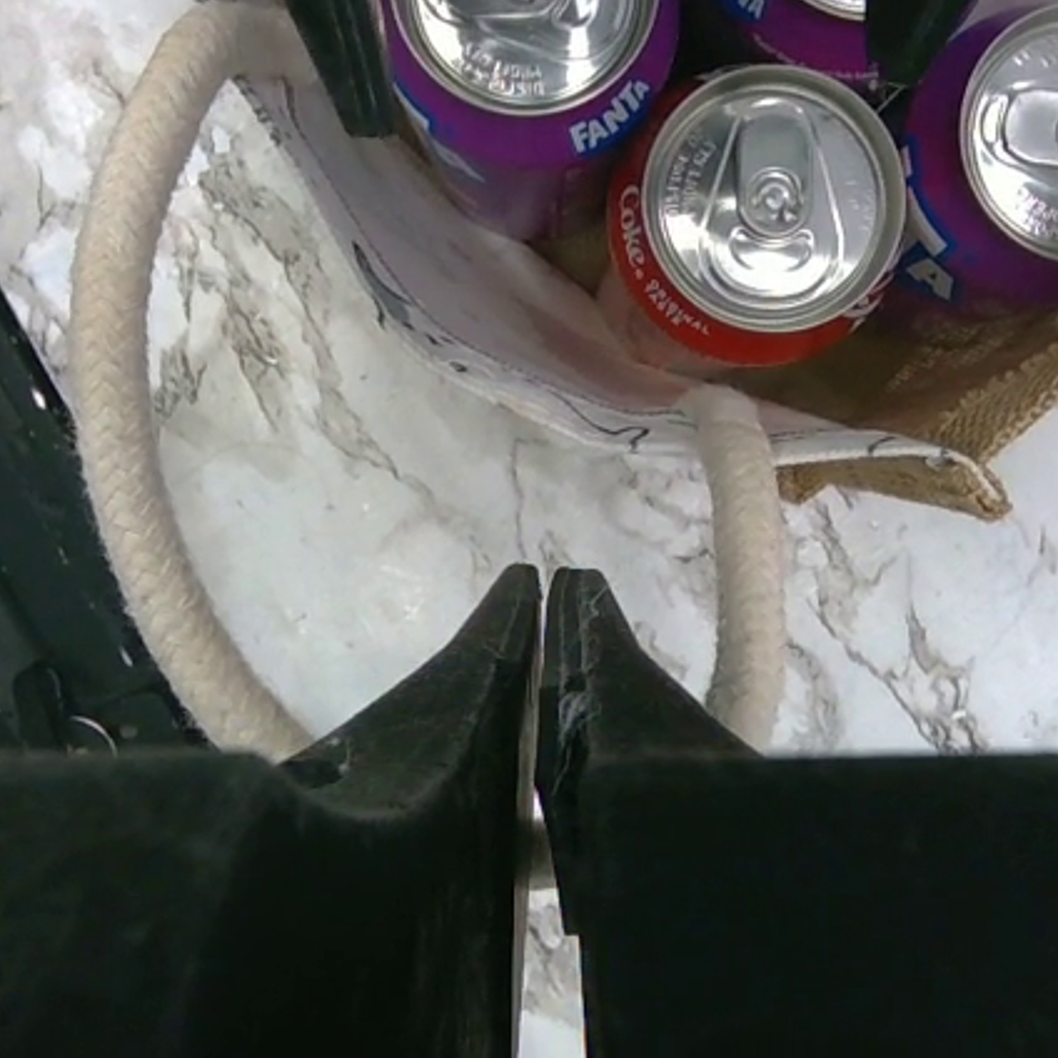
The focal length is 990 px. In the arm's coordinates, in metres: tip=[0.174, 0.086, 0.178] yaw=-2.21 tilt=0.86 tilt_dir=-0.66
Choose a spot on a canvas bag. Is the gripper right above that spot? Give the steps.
Canvas bag: pixel (897, 447)
Where the gripper would land: (548, 508)
Offset right in the picture ≈ 0.058 m
Offset up in the picture ≈ 0.021 m
Picture right, in the arm's axes = (cos(yaw), sin(yaw)) = (cos(-2.21), sin(-2.21)) = (-0.597, -0.803)
Picture up, in the arm's axes = (-sin(yaw), cos(yaw)) = (0.803, -0.597)
Move = offset right * picture right + offset up * picture up = 0.058 * (-0.597, -0.803) + 0.021 * (0.803, -0.597) = (-0.018, -0.059) m
Target = tip + move = (0.174, 0.086) + (-0.018, -0.059) = (0.156, 0.027) m
Length of the move = sqrt((-0.018)^2 + (-0.059)^2) = 0.062 m
Lined up (within 0.02 m)? 0.062 >= 0.02, so no
